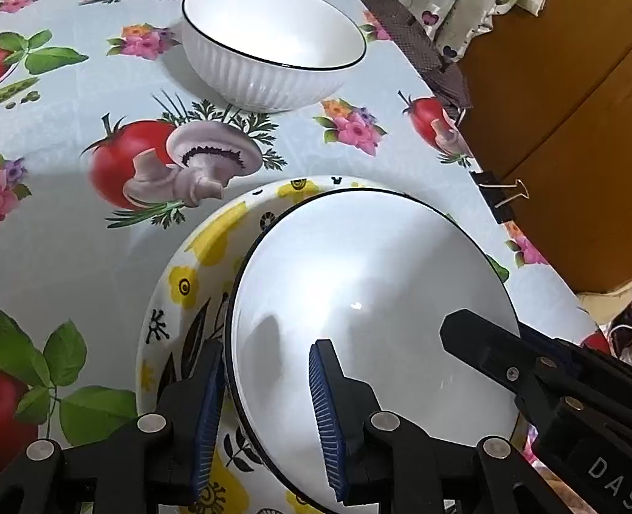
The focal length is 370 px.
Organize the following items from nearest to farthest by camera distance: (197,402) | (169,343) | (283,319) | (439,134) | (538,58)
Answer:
(197,402), (169,343), (283,319), (439,134), (538,58)

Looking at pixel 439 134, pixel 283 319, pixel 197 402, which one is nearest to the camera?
pixel 197 402

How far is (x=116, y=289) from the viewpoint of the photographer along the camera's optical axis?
0.510ft

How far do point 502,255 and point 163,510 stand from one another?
0.277m

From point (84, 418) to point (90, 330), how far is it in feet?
0.132

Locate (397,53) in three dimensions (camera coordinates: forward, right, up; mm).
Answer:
(326, 87, 199)

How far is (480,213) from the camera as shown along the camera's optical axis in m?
0.280

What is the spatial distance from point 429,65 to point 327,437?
26.51 inches

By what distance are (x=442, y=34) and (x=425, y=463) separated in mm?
976

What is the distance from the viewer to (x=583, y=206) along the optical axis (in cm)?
74.3

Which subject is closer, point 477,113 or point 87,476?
point 87,476

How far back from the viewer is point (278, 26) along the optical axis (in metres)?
0.242

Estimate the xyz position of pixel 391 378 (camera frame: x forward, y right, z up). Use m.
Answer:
(0.162, 0.035, -0.054)

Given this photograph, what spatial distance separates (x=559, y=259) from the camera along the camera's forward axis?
0.842 m

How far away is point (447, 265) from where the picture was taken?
0.509 ft

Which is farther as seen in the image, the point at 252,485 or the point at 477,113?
the point at 477,113

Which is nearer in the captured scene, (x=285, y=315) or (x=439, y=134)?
(x=285, y=315)

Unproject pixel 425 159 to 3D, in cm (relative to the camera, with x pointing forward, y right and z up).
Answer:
(28.0, 8.7, 7.6)

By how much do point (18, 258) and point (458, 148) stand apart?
33.5cm

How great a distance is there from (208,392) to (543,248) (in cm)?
101.6

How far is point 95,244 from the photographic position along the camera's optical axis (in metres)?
0.160

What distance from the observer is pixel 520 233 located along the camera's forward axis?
0.287 m

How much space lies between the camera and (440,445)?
0.078 metres
